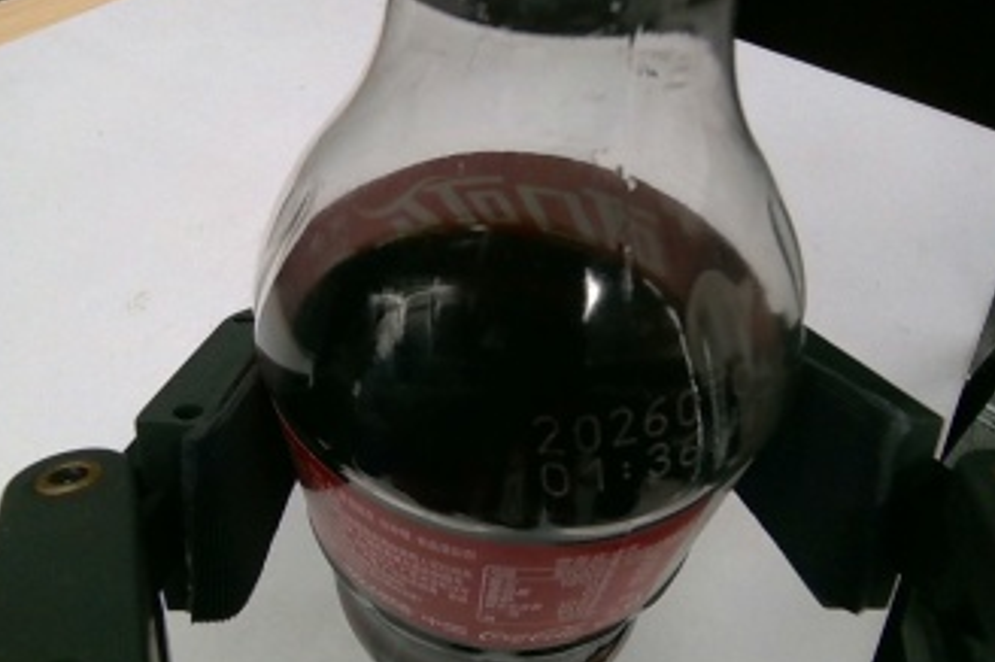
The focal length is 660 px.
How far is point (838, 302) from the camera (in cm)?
28.4
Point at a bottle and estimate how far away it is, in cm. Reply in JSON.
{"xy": [532, 271], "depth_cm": 6.8}
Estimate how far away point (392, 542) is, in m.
0.08
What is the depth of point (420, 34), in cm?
6.3
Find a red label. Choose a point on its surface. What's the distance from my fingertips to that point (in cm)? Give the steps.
Where the fingertips would meet: pixel (514, 384), depth ≈ 11.4 cm
Red label: pixel (495, 593), depth ≈ 7.7 cm
Forward = object depth - fingertip depth = 7.7 - 11.4 = -3.7 cm
Right of the fingertips ≈ -0.5 cm
Down from the fingertips ≈ 2.2 cm
Total distance = sqrt(forward^2 + right^2 + down^2) = sqrt((-3.7)^2 + (-0.5)^2 + 2.2^2) = 4.3 cm
